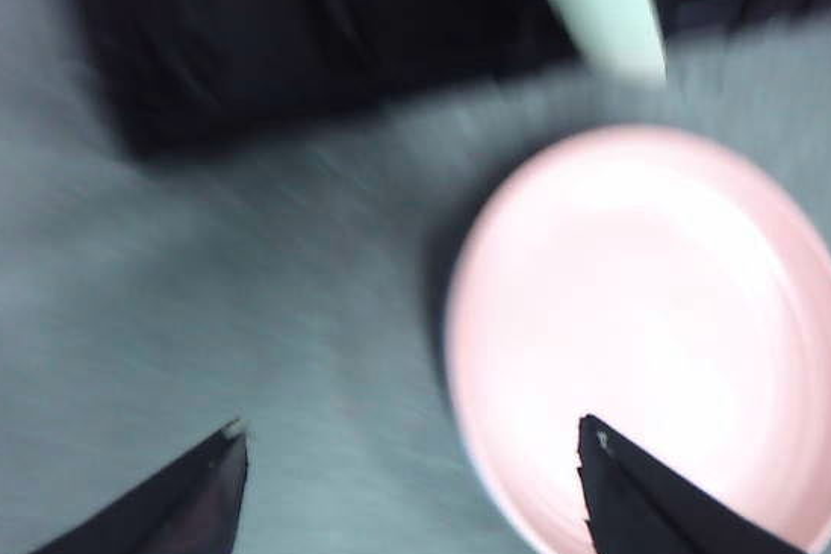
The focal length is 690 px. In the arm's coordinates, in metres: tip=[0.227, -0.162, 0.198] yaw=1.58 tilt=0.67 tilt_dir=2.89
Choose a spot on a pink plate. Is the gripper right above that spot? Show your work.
Pink plate: at (660, 342)
Going straight down, the gripper lands at: (334, 461)
Gap right in the image ~ 0.151 m
Gap up in the image ~ 0.054 m
Image right, in the arm's axes = (cos(yaw), sin(yaw)) = (cos(1.58), sin(1.58)) = (-0.009, 1.000)
Image up, in the arm's axes = (-sin(yaw), cos(yaw)) = (-1.000, -0.009)
Move = gap right * image right + gap up * image up = 0.151 * (-0.009, 1.000) + 0.054 * (-1.000, -0.009) = (-0.055, 0.151) m
Goal = tip + move = (0.227, -0.162) + (-0.055, 0.151) = (0.172, -0.011) m
Length of the move = sqrt((-0.055)**2 + 0.151**2) = 0.161 m
Lined up (within 0.02 m)? 0.161 >= 0.02, so no
